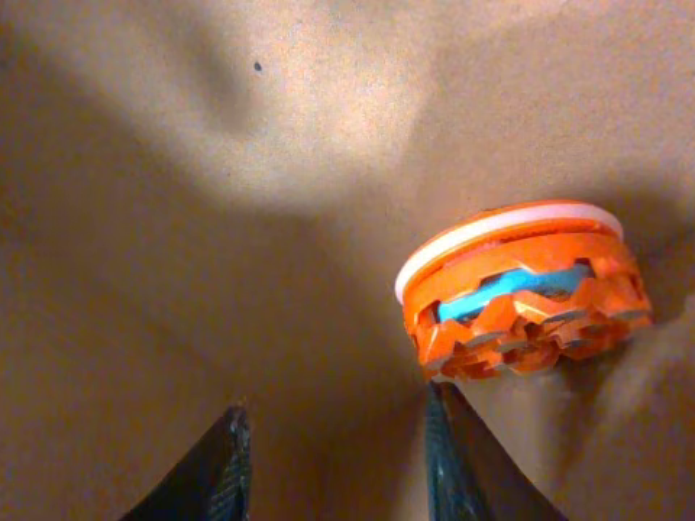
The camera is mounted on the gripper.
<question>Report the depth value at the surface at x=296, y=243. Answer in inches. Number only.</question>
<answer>5.3</answer>
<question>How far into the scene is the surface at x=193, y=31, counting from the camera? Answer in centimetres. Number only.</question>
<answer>10.6</answer>
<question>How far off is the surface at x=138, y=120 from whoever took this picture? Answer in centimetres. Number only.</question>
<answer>11.6</answer>
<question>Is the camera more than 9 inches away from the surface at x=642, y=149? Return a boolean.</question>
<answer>false</answer>
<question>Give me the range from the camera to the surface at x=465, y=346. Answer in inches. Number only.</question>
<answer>4.2</answer>
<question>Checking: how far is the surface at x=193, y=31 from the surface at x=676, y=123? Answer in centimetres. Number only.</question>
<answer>11.4</answer>
